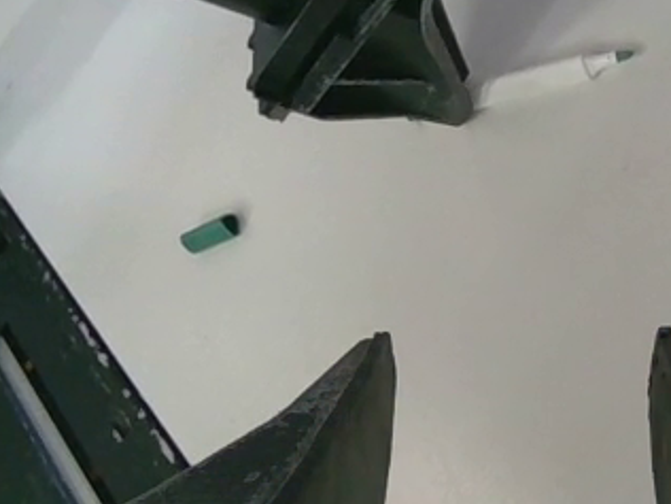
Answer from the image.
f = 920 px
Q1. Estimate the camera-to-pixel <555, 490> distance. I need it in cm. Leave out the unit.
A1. 33.2

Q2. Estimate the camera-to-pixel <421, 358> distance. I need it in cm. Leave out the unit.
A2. 38.9

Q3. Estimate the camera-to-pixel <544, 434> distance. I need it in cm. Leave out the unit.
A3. 34.1

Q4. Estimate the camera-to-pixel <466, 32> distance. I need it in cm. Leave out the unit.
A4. 42.4

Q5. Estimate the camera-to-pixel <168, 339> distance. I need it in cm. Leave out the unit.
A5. 49.6

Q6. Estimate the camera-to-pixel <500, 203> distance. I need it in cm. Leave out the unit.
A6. 38.4

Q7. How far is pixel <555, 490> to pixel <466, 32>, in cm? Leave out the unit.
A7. 21.3

